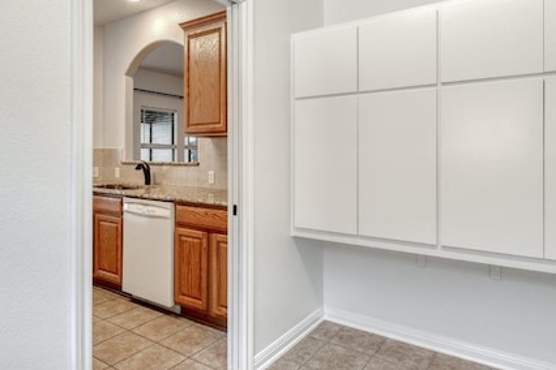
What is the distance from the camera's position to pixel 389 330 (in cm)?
270

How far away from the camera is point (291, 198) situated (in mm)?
2517

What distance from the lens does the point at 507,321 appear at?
2264 millimetres

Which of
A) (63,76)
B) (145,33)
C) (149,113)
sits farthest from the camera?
(149,113)

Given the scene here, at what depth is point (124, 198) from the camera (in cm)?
328

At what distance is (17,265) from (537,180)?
2.11 metres

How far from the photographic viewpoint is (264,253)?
2321 mm

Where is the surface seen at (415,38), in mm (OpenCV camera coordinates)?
(770, -821, 2008)

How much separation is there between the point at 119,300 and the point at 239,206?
1920 millimetres

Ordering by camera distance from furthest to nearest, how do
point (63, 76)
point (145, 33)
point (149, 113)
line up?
point (149, 113) → point (145, 33) → point (63, 76)

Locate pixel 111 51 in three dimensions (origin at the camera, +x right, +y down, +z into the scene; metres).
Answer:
(-1.86, -1.51, 4.19)

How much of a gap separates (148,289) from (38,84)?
2271 millimetres

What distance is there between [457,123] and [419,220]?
0.57 metres

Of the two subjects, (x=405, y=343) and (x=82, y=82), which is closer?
(x=82, y=82)

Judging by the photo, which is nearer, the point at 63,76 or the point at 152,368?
the point at 63,76

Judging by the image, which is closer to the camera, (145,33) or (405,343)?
(405,343)

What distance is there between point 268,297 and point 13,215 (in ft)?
4.96

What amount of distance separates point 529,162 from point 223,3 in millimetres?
1791

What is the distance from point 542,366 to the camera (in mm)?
2164

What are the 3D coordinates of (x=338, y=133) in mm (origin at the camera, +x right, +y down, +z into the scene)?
(384, -329, 2323)

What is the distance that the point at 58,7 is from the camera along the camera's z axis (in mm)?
1249

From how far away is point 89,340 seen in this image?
142 centimetres

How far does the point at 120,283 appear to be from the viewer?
11.3ft
